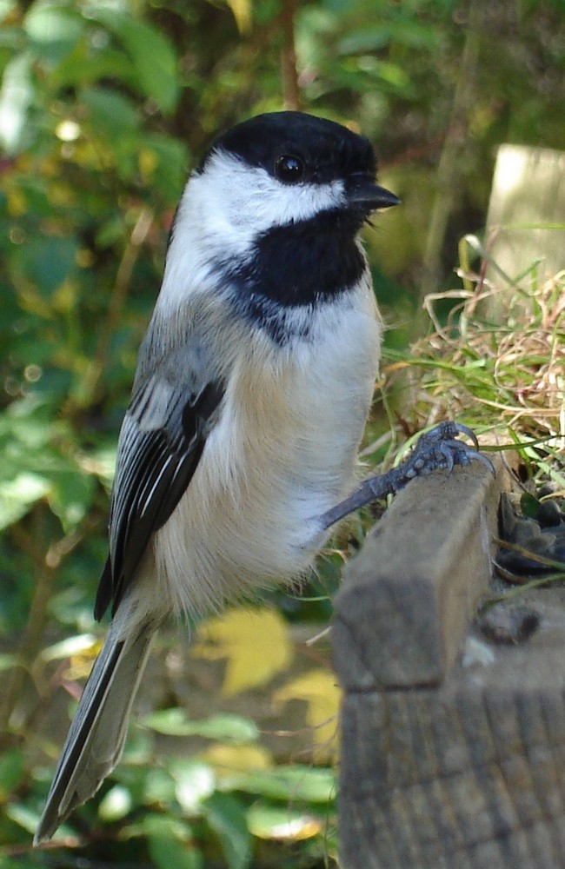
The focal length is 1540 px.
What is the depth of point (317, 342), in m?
0.240
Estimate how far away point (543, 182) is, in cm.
29.1
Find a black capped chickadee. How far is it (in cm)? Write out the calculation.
Position in the image: (238, 404)
Endpoints: (45, 837), (332, 122)
Span in pixels = sqrt((332 - 45)**2 + (837 - 122)**2) = 770 px
Actual span ~ 12.4 cm
Distance from the camera = focal length * actual span / span in pixels = 1540 * 12.4 / 770 = 24.8 cm
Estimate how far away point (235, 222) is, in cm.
24.9
